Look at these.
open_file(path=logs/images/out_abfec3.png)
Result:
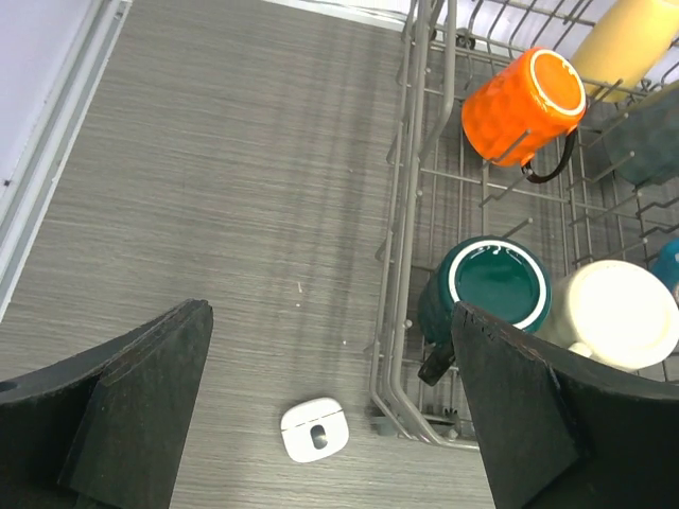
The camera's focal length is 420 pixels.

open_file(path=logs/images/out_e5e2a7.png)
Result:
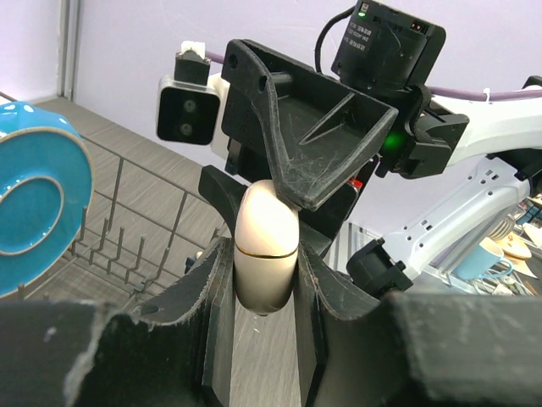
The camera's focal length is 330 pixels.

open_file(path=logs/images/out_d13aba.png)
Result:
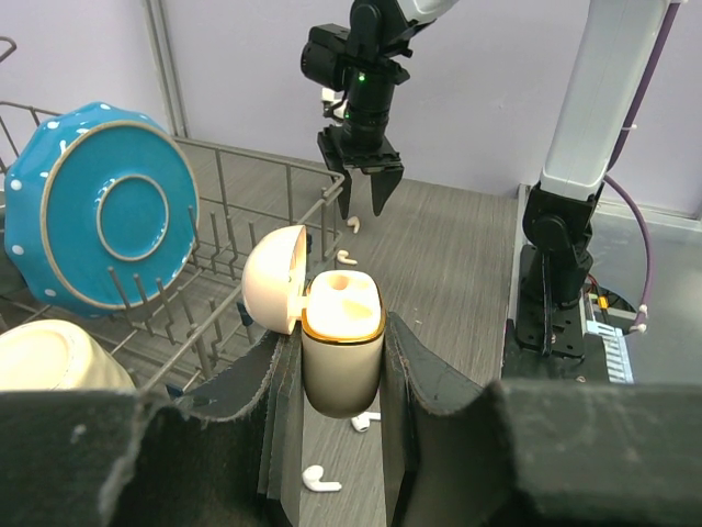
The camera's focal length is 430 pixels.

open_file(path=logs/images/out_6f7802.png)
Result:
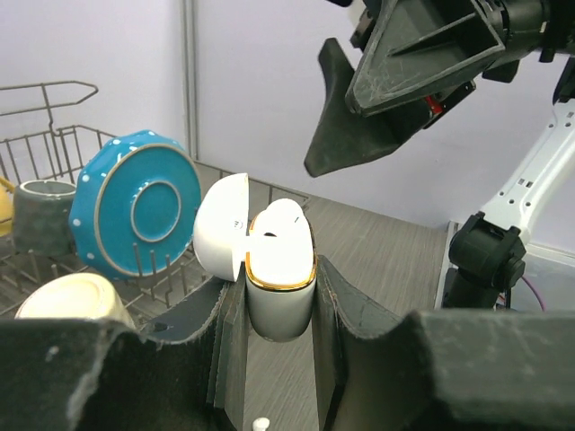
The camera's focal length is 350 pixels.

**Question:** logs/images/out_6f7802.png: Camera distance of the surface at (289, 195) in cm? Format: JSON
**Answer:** {"estimate_cm": 86.7}

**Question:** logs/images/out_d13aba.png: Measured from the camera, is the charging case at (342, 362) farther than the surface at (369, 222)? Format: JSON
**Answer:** {"estimate": false}

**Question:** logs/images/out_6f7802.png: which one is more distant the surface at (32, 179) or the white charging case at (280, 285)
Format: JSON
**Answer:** {"estimate": "surface at (32, 179)"}

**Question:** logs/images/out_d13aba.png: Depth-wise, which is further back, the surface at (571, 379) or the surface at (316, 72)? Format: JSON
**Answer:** {"estimate": "surface at (316, 72)"}

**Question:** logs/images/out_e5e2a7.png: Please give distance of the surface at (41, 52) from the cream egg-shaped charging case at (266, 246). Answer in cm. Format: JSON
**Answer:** {"estimate_cm": 83.8}

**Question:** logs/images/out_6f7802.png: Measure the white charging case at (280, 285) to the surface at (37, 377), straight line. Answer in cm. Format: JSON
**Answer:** {"estimate_cm": 7.4}

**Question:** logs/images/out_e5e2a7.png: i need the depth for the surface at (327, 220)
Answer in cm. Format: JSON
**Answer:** {"estimate_cm": 20.1}

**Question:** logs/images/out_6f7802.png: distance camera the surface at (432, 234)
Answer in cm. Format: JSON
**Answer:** {"estimate_cm": 74.4}

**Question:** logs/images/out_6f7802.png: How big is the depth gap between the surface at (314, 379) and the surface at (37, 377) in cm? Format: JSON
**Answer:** {"estimate_cm": 37.8}

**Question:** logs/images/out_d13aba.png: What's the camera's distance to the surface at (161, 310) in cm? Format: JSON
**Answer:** {"estimate_cm": 48.5}

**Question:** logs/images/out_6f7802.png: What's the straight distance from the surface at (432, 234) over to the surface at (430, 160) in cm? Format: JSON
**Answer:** {"estimate_cm": 16.0}

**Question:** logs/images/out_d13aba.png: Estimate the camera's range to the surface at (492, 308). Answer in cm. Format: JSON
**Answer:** {"estimate_cm": 51.5}

